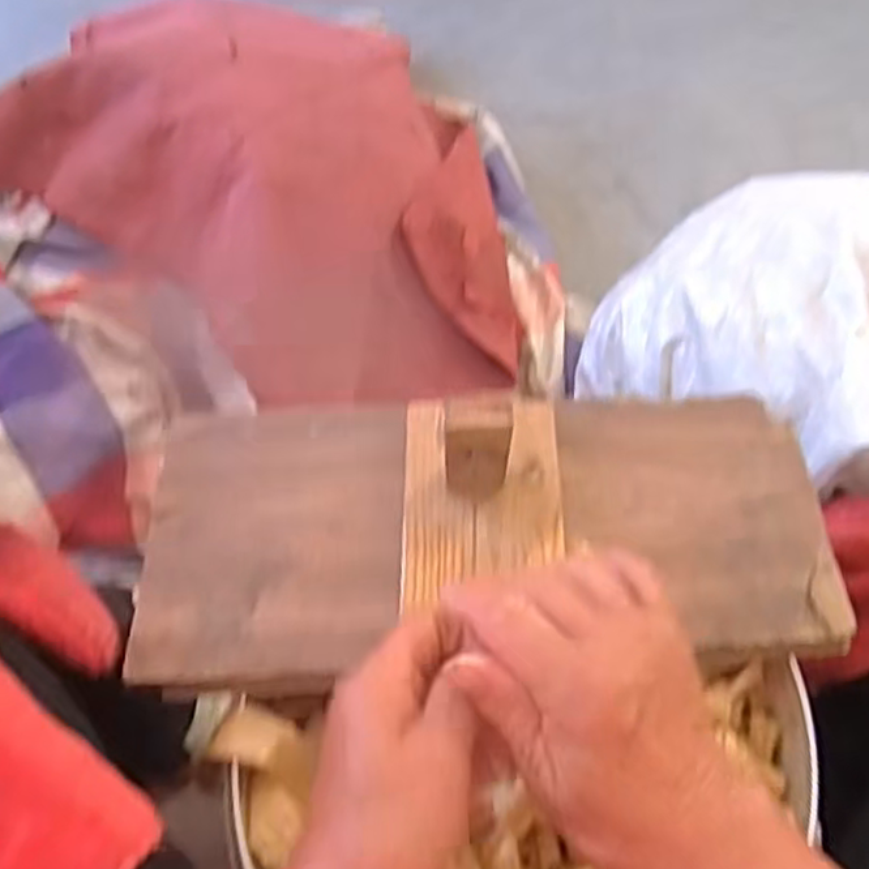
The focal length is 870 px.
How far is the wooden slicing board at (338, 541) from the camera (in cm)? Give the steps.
Edge pixels: (140, 570), (826, 531)
Real size ~ 39.3 cm
Apparent size = sqrt((826 - 140)**2 + (570 - 531)**2) = 687 px
Depth = focal length * real size / apparent size = 870 * 39.3 / 687 = 49.8 cm
